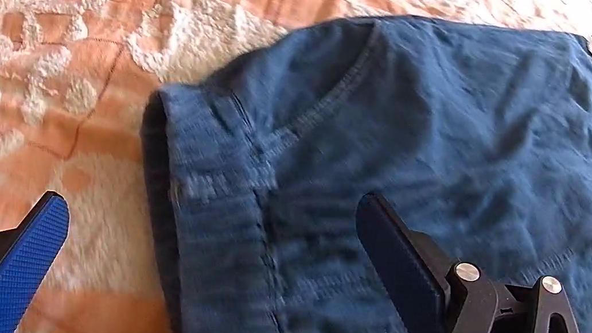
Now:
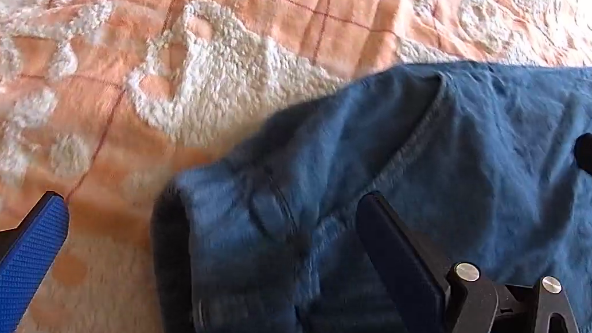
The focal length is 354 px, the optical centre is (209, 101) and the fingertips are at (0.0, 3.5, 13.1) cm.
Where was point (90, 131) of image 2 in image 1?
[97, 76]
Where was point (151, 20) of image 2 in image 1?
out of view
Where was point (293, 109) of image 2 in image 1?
[252, 51]
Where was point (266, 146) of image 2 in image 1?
[229, 72]
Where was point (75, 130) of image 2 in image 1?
[85, 76]
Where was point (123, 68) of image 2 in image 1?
[123, 32]
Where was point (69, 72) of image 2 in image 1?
[81, 37]
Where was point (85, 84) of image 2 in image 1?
[94, 42]
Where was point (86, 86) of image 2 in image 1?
[95, 44]
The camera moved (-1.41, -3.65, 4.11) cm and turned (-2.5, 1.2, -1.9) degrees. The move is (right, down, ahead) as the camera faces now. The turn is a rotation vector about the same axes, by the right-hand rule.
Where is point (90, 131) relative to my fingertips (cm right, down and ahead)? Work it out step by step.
Match in image 1: (97, 76)
Lens distortion: small
With the camera's turn undone = (97, 76) rotated by (2.5, -1.2, 1.9) degrees = (89, 56)
Disparity in y = 56 − 131 = -75 px
Pixels from centre = 56 − 101 = -45 px
Depth = (focal length × move down − pixels from centre × move ahead) ÷ disparity = (354 × (-3.65) − (-45) × 4.11) ÷ (-75) = (-1292.1 − (-184.95)) ÷ (-75) = -1107.15 ÷ (-75) = 14.8 cm
Right of the camera ≈ -5.2 cm
Down from the camera ≈ 1.3 cm
From the fingertips = (right, down, depth) − fingertips = (-5.2, 1.3, 14.8) − (0.0, 3.5, 13.1) = (-5.2, -2.2, 1.7) cm
Between the fingers? no
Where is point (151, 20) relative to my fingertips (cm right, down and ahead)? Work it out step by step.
Match in image 1: out of view, so can't triangulate
Depth ≈ 17.2 cm
Right of the camera = (x − centre x) × depth ÷ focal length = (151 − 209) × 17.2 ÷ 354 = -2.8 cm
Down from the camera = (y − centre y) × depth ÷ focal length = (20 − 101) × 17.2 ÷ 354 = -3.9 cm
From the fingertips = (right, down, depth) − fingertips = (-2.8, -3.9, 17.2) − (0.0, 3.5, 13.1) = (-2.8, -7.4, 4.1) cm
Between the fingers? no
